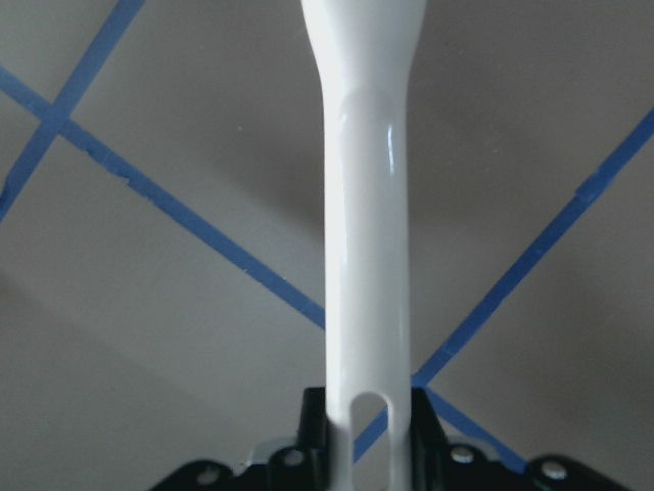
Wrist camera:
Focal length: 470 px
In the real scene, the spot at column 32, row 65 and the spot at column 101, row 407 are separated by 0.18 m, point to point.
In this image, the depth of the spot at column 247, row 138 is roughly 0.23 m.
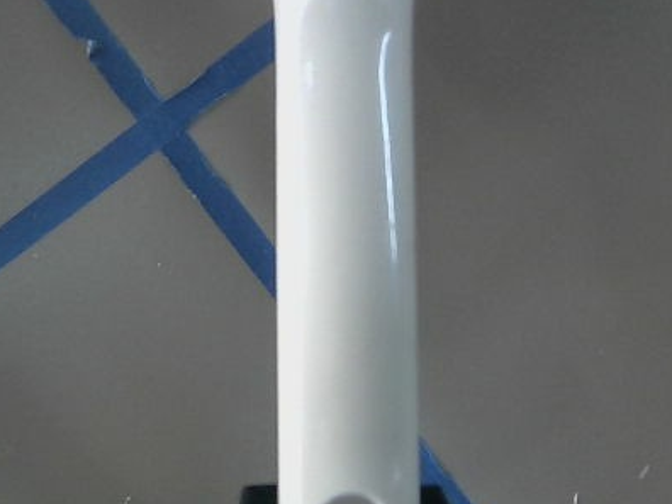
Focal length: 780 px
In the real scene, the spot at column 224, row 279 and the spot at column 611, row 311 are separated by 0.12 m, point to point.
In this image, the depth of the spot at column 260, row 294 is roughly 0.24 m.
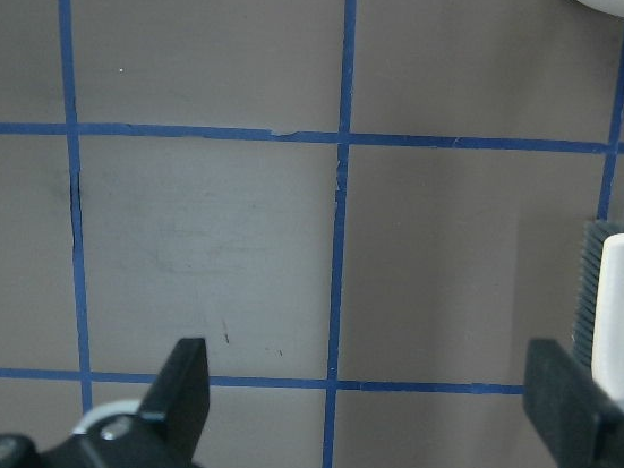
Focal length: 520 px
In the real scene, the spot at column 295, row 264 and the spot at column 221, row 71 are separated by 0.18 m, point to point.
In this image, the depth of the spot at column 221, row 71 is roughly 0.44 m.
